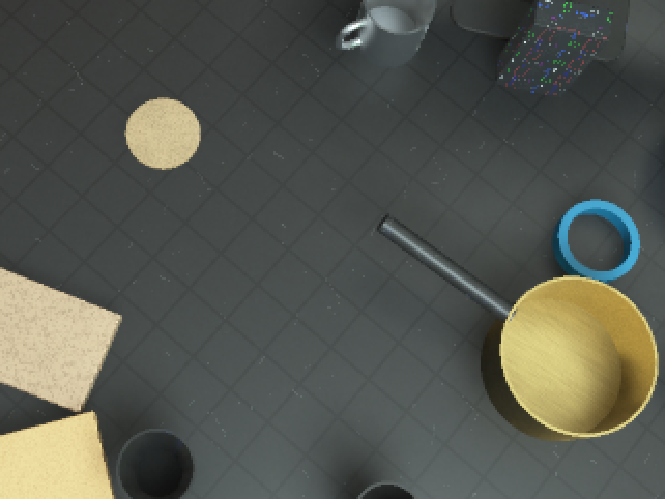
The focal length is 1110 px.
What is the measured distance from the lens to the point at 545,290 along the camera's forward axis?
1.253 metres

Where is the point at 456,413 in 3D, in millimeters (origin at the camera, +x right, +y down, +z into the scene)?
(138, 183, 1256)

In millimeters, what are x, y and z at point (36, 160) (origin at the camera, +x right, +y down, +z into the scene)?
(-344, -103, 1269)

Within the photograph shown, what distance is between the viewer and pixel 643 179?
135.3cm

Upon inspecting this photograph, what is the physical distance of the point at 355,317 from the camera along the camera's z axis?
49.95 inches

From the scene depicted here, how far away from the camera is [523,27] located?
1256mm

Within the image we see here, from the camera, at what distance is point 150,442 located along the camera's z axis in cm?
116.1

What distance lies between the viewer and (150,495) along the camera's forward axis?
1.188 meters

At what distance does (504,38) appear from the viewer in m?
1.369

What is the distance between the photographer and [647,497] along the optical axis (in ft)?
4.129

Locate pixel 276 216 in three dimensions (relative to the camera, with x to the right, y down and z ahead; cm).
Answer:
(-6.5, -3.9, 128.7)

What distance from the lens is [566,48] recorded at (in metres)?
1.241
